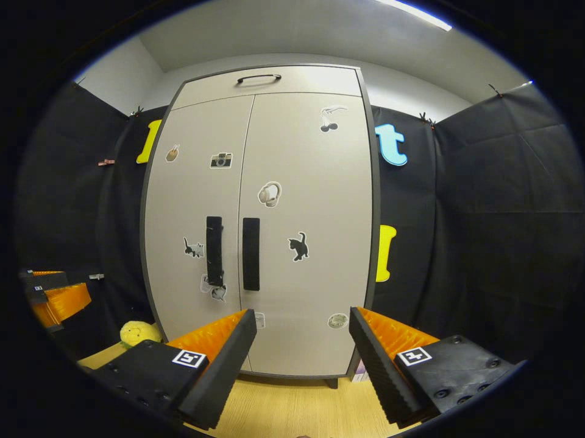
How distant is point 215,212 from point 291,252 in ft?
0.546

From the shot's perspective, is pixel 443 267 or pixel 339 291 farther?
pixel 443 267

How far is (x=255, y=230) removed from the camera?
0.315m

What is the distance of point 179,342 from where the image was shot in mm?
79

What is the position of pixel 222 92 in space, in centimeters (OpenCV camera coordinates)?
(-18.0, -36.4, 37.1)

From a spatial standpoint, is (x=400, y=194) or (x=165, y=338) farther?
(x=400, y=194)

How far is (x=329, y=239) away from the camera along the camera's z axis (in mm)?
329

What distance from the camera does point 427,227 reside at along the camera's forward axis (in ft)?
2.446

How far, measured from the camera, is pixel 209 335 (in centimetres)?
9.6

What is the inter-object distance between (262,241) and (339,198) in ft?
0.524

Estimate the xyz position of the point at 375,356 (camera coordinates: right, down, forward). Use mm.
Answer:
(43, 83, 72)

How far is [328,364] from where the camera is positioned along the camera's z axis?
12.77 inches

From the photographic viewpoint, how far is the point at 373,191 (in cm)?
31.7

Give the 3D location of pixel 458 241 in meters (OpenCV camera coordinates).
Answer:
(0.704, 0.102, 0.603)

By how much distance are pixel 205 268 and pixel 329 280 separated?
0.241 m

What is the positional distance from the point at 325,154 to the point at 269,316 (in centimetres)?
36.7

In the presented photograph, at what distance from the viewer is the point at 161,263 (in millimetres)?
366

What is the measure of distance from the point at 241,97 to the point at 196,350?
503mm

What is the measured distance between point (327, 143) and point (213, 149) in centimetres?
23.0

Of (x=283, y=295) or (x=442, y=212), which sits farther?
(x=442, y=212)

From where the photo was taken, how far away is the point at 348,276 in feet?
1.060
